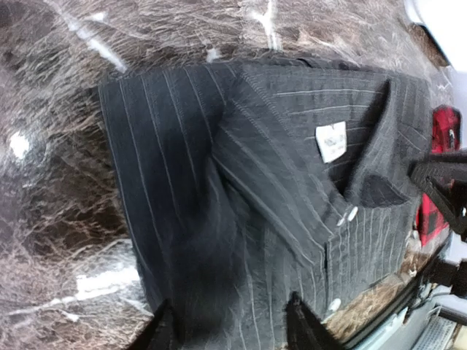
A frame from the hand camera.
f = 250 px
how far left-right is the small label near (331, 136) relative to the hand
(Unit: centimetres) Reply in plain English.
The left-right offset of the small label near (331, 136) with respect to the end effector is 7.3 centimetres to the right.

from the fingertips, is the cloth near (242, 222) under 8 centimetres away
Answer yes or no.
Yes

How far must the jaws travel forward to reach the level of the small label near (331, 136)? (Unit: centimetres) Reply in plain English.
Ignoring sideways offset, the small label near (331, 136) is ahead of the fingertips along the tool axis by 10.6 centimetres.

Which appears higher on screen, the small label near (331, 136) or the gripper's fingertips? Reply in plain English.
In the image, the small label near (331, 136) appears higher than the gripper's fingertips.

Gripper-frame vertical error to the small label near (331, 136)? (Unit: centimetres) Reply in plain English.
The up/down offset of the small label near (331, 136) from the tool axis, in the gripper frame, is 4.4 centimetres up.

